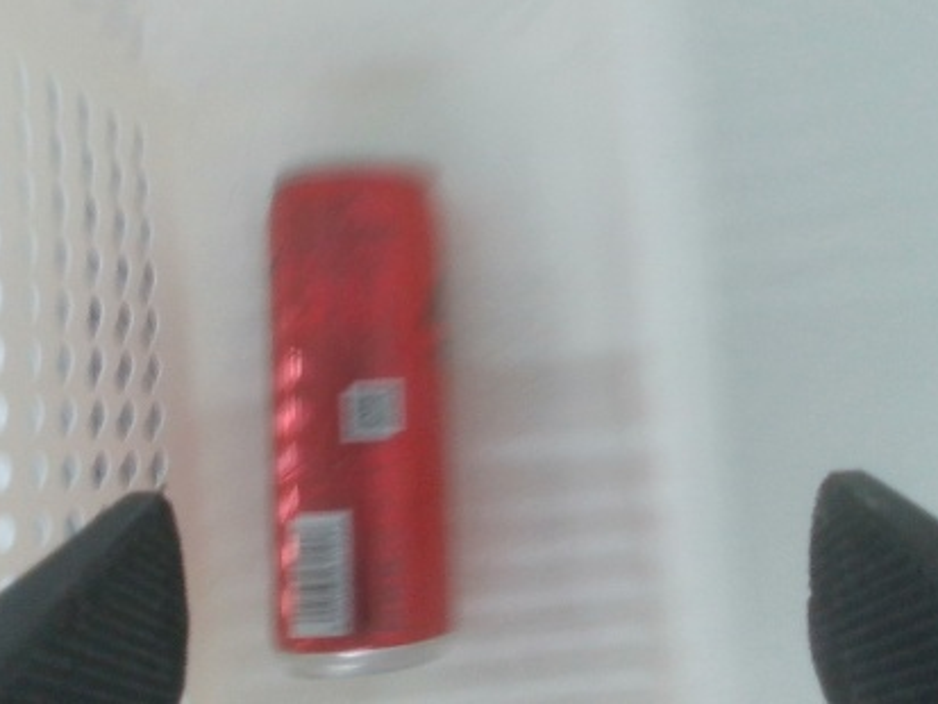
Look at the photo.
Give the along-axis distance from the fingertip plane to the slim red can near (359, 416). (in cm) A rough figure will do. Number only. 14
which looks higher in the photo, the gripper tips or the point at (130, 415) the point at (130, 415)
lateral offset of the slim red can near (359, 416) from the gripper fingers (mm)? left: 32
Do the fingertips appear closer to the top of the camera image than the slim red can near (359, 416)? no
